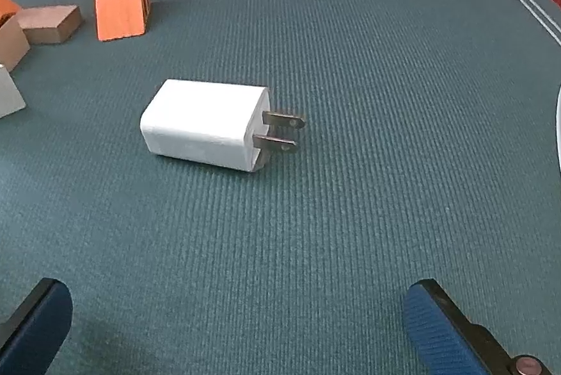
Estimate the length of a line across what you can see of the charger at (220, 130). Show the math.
Actual size ~ 3.0 cm
Edge pixels: (214, 166), (229, 83)
Size in pixels = sqrt((229 - 214)**2 + (166 - 83)**2) = 84 px
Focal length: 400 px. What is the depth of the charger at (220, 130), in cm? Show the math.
Depth = focal length * actual size / size in pixels = 400 * 3.0 / 84 = 14.3 cm
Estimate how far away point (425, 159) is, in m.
0.145
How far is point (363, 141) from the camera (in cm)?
15.3
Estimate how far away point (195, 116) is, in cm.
13.7
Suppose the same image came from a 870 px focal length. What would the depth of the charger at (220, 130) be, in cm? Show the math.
Depth = focal length * actual size / size in pixels = 870 * 3.0 / 84 = 31.1 cm
